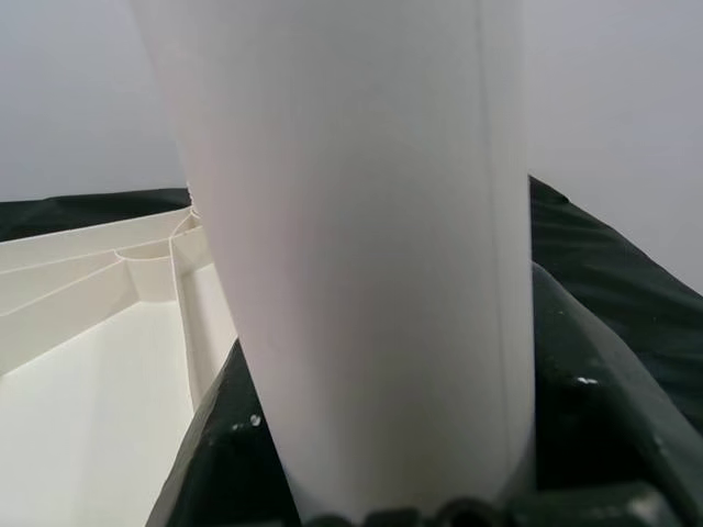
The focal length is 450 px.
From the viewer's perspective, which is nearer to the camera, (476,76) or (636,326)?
(476,76)

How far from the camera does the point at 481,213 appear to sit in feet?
0.185

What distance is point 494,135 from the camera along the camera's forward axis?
55 millimetres

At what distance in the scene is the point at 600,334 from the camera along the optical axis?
6.4 cm

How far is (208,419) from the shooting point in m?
0.061

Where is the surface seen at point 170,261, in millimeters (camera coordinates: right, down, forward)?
(-124, 2, 302)

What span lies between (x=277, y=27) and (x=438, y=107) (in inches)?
0.76

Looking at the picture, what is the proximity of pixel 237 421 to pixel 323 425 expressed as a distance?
0.039 feet

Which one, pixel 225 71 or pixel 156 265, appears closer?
pixel 225 71

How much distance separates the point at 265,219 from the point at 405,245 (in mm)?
18

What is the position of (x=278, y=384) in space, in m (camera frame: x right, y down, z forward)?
(-0.010, 0.016, 0.057)

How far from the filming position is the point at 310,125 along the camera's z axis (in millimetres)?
50

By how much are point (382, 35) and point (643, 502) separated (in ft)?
0.202

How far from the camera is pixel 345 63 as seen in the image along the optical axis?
0.156 feet

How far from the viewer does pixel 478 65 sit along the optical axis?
5.1 cm

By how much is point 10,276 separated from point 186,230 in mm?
116

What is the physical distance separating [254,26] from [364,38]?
0.46 inches

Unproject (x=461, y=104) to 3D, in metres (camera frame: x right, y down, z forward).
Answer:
(0.012, -0.018, 0.051)

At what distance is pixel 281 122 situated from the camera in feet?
0.163

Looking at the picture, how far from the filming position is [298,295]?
0.186 ft

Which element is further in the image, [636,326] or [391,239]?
[636,326]
